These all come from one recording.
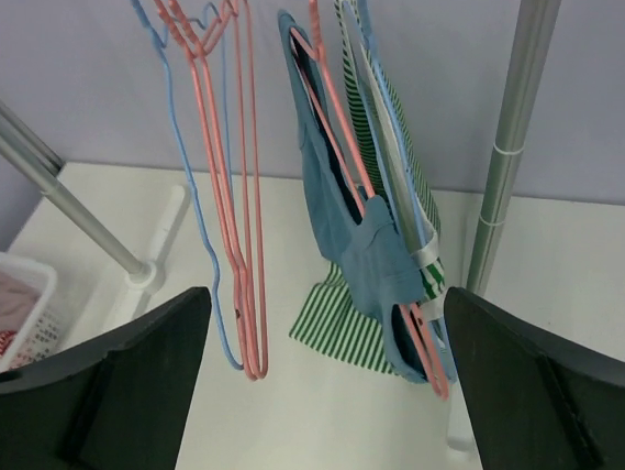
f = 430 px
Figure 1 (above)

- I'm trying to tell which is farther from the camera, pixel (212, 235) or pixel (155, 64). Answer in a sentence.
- The farther one is pixel (212, 235).
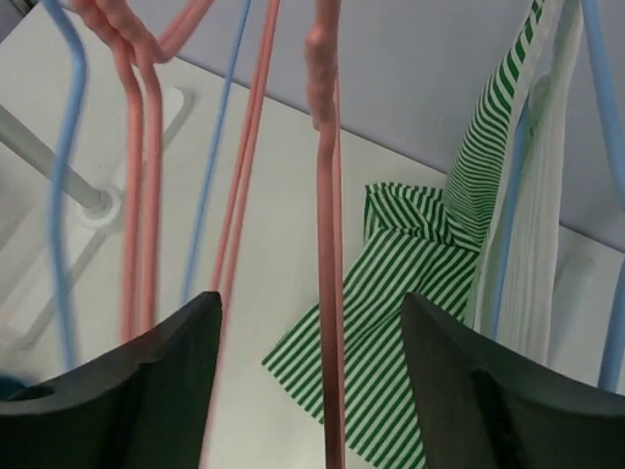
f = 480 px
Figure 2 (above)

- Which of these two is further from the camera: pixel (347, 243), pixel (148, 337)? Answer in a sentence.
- Pixel (347, 243) is more distant.
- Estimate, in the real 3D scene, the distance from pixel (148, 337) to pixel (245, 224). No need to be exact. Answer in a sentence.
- That's roughly 19 in.
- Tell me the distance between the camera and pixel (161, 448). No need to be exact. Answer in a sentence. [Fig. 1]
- It's roughly 4 in from the lens.
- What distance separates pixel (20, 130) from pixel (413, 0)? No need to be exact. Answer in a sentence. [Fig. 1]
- My estimate is 31 in.
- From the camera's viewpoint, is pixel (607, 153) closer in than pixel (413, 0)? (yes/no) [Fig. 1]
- no
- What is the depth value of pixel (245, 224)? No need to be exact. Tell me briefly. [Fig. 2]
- Around 23 in.
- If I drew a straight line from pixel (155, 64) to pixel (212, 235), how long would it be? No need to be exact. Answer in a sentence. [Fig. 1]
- I'd say 11 in.
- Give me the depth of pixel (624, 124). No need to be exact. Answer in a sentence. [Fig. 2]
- The camera is 15 in from pixel (624, 124).
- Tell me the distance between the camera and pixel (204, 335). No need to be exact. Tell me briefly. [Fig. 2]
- Looks like 5 in.
